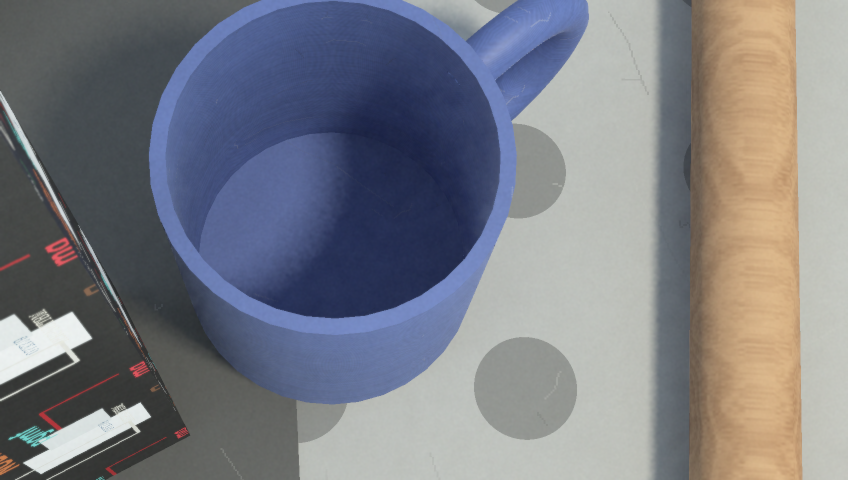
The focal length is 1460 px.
the point at (645, 223) to the mug located at (345, 181) dist (inches):
2.9
the point at (219, 157) distance from viewpoint (inches):
12.8
distance camera to the mug located at (345, 181) (inches):
13.6
the point at (787, 88) distance to camera (inches):
13.4
camera-to-point at (212, 5) distance (inches):
14.2
the point at (645, 223) depth (inches):
13.9
camera depth of the point at (822, 381) (inches):
13.6
sensor-to-point at (263, 152) distance (inches):
13.6
